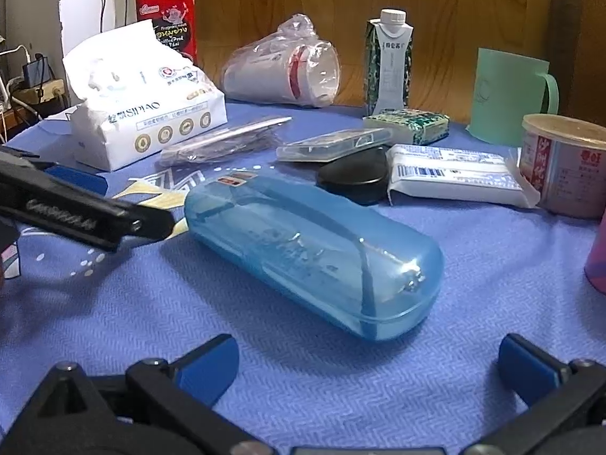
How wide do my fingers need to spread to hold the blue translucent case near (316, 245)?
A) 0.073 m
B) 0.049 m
B

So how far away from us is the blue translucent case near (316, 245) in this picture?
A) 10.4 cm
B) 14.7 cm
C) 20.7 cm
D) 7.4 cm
B

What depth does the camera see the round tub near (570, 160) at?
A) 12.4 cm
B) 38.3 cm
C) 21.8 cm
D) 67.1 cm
C

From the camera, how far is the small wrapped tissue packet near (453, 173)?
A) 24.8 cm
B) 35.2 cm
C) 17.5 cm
A

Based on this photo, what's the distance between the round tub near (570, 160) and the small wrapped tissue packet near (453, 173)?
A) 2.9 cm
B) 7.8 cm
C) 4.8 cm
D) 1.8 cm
B

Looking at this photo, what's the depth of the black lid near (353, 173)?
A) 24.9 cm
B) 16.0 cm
A

